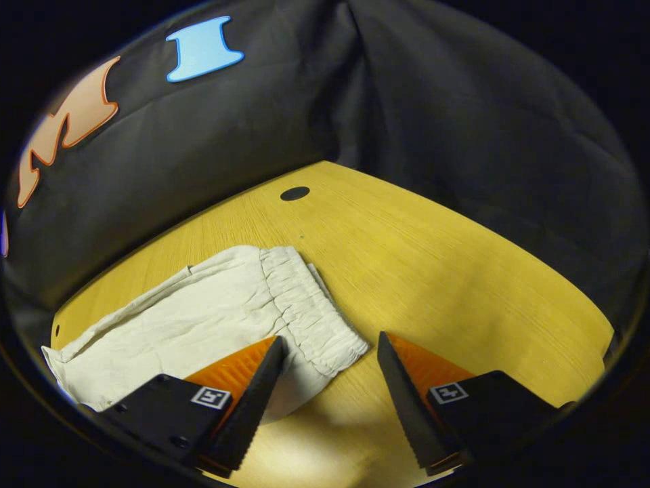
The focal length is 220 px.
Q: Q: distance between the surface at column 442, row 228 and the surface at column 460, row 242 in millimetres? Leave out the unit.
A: 35
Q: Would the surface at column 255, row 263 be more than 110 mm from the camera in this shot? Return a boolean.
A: true
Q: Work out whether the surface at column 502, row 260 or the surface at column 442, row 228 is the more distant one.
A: surface at column 442, row 228
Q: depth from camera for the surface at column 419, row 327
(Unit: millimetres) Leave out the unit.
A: 152
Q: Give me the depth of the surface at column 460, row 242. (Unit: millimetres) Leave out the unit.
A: 223
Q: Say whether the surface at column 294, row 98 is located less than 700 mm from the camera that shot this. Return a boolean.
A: true
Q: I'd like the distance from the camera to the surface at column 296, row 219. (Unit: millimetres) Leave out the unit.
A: 325
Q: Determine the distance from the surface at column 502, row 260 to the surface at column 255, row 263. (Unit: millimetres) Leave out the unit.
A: 273
